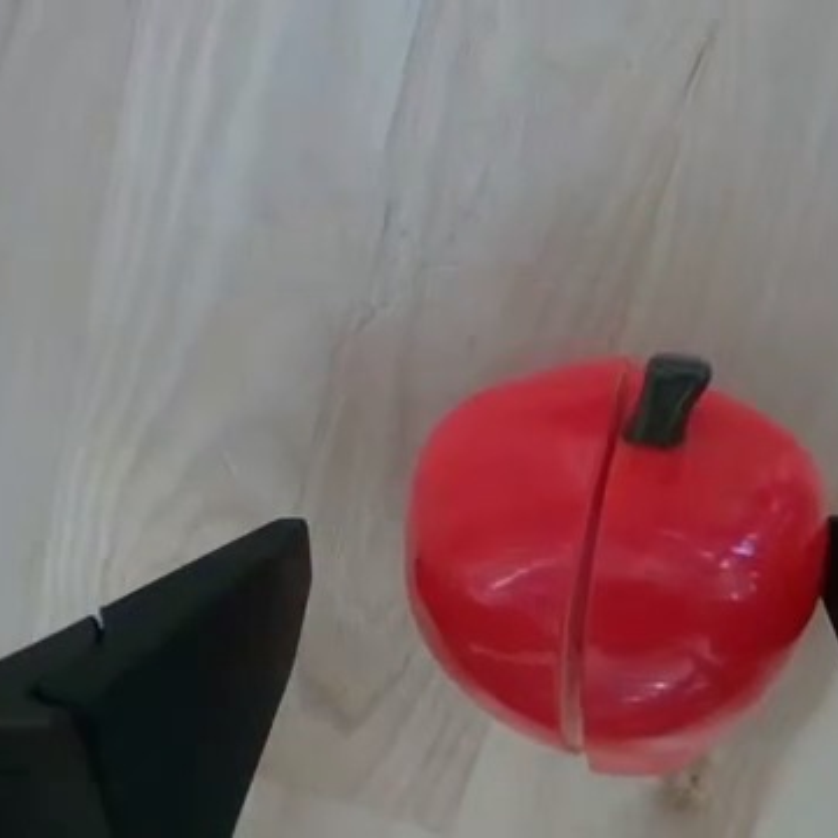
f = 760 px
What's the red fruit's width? 5.3cm
